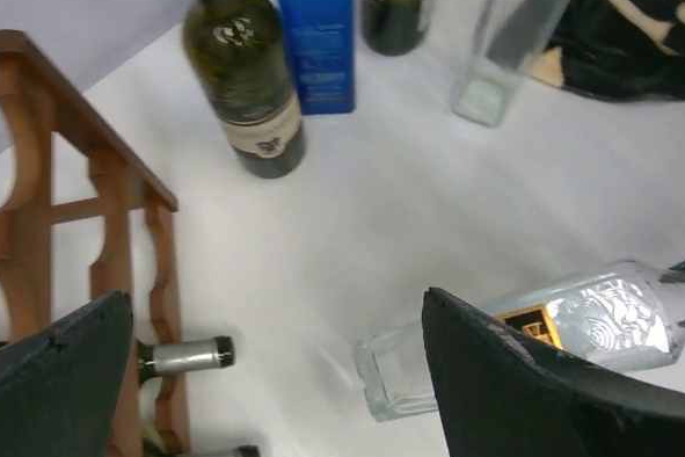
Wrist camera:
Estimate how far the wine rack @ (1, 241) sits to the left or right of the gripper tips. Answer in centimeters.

13.7 centimeters left to line up with the wine rack @ (1, 241).

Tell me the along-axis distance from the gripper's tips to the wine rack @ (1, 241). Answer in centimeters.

Still 7.5 centimeters.

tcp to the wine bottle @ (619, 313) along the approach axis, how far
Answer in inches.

Still 2.8 inches.

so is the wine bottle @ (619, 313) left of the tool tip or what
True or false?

false

